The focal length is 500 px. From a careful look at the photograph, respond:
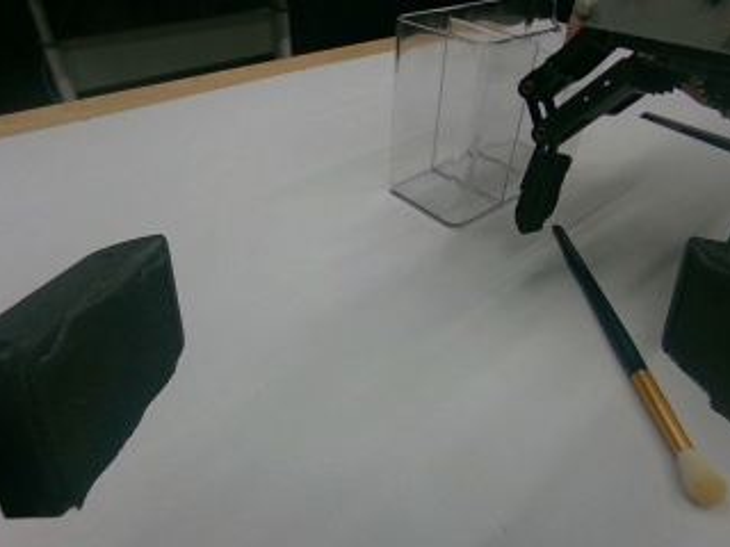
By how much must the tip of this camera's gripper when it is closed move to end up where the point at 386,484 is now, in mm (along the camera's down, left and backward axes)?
(77, 2, -61)

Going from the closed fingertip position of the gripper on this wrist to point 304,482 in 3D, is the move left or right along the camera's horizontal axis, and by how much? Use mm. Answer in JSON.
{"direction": "left", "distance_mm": 30}

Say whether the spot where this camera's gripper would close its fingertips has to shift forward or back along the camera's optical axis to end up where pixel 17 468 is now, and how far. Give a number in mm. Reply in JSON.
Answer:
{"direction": "back", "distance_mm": 47}

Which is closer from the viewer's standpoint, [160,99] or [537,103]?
[537,103]

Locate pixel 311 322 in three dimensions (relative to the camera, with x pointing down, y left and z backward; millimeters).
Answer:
(22, 24, -227)

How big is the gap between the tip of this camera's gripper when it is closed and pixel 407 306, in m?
0.130

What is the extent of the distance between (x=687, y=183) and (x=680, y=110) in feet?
0.466

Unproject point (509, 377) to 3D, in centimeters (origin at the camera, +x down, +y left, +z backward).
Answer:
(4.3, -6.1, -20.4)

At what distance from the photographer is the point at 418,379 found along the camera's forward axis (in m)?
0.203

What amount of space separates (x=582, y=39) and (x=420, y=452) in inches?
7.11

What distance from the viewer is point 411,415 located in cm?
18.9

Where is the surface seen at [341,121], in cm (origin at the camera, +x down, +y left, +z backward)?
(-12.0, 1.8, -39.3)

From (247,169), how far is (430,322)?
0.176m

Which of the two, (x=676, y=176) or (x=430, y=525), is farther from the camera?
(x=676, y=176)

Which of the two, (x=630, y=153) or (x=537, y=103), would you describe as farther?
(x=630, y=153)

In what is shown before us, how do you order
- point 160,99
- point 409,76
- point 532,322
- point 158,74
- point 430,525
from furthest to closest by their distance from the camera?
1. point 158,74
2. point 160,99
3. point 409,76
4. point 532,322
5. point 430,525

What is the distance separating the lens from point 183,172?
1.074ft

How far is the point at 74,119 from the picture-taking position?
431 millimetres

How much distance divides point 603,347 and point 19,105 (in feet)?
5.582

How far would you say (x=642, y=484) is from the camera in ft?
0.550

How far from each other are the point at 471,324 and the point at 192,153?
0.233 m

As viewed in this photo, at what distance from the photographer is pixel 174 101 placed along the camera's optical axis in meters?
0.416

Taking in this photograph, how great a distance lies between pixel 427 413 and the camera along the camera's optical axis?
19.0 centimetres

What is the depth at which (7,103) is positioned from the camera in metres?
1.409

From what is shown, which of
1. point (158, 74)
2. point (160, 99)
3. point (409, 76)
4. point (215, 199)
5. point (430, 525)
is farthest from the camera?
point (158, 74)

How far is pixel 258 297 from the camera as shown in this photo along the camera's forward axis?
0.783 feet

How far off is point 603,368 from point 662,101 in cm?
35.8
